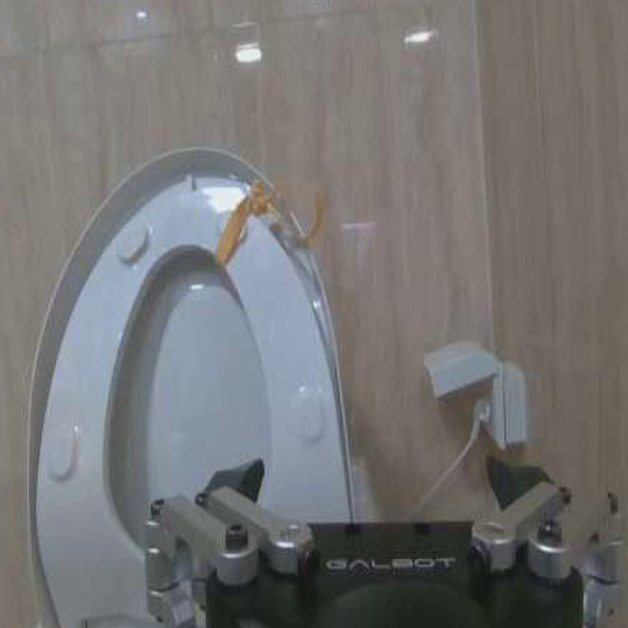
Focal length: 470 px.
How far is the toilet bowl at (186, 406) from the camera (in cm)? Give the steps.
True size ≈ 36.6 cm
Endpoints: (30, 419), (340, 395)
Size in the image = √((340 − 30)² + (419 − 395)²) = 311 px
Depth = focal length × true size ÷ size in the image = 470 × 36.6 ÷ 311 = 55.3 cm
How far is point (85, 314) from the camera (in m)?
0.568
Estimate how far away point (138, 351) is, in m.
0.583
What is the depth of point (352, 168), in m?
0.860
